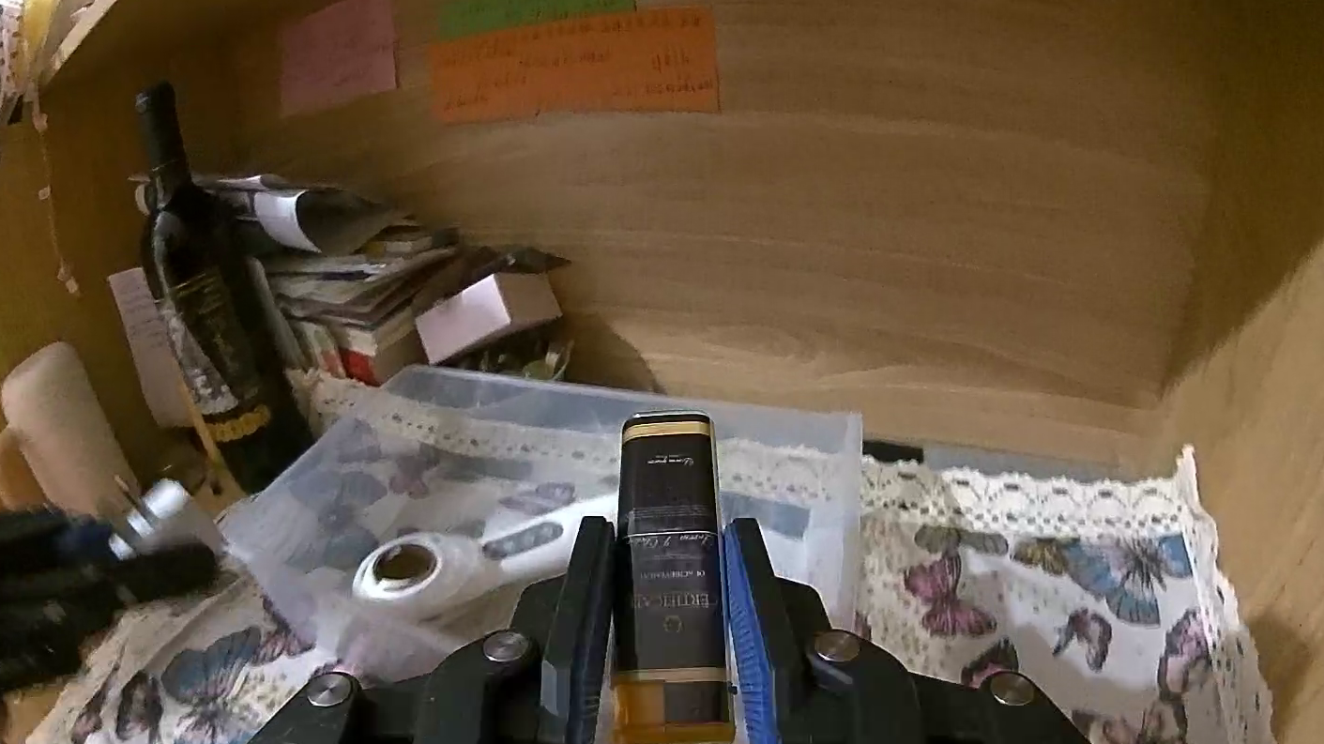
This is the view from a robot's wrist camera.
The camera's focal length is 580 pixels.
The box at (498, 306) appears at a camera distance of 34 centimetres.
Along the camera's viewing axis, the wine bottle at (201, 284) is 26 centimetres out.
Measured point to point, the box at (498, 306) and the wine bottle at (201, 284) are 20 centimetres apart.
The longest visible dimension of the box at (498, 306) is 9 centimetres.
